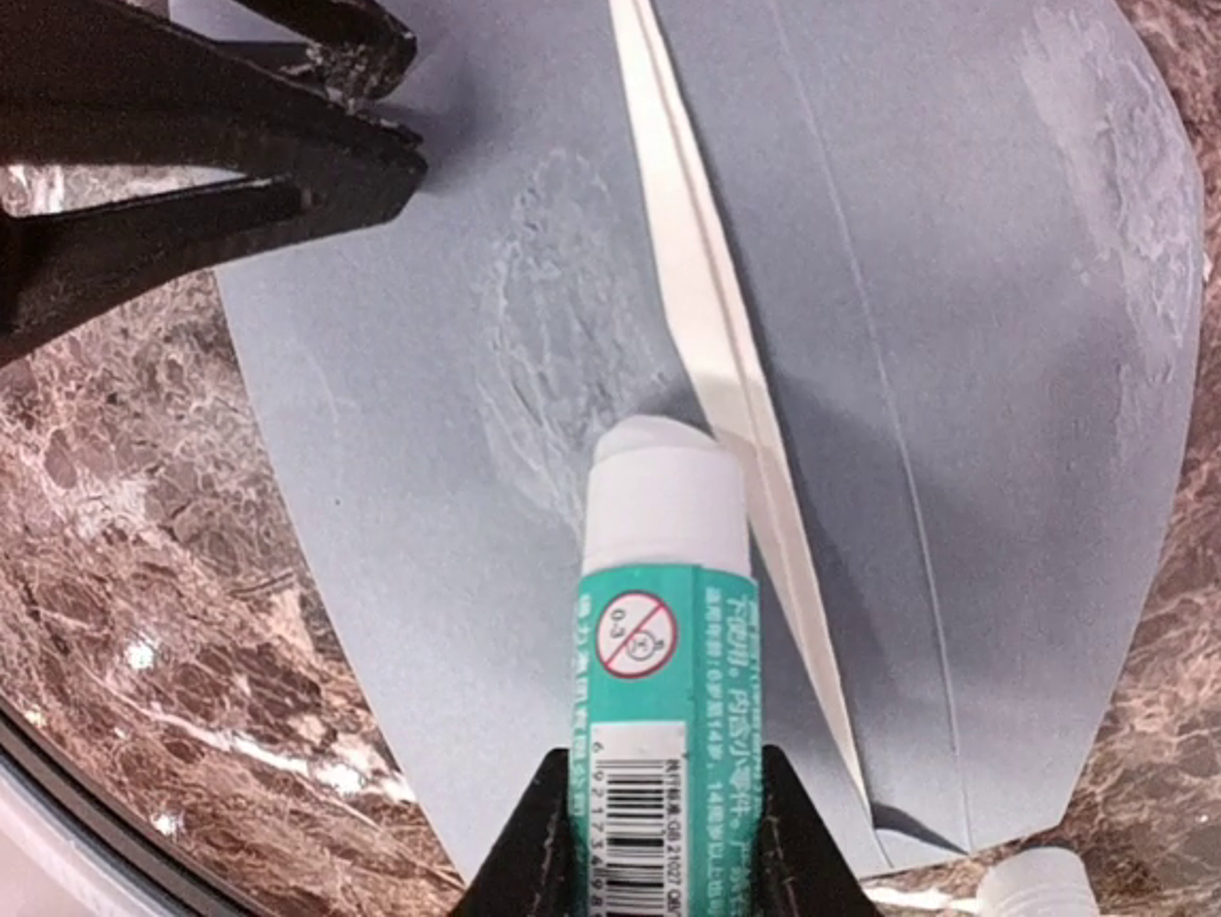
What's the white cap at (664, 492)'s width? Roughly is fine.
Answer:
approx. 2 centimetres
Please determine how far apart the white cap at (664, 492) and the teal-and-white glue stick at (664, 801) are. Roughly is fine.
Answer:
approx. 4 centimetres
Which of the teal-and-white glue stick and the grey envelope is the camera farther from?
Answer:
the grey envelope
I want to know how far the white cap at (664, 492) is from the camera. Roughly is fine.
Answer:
approx. 9 centimetres
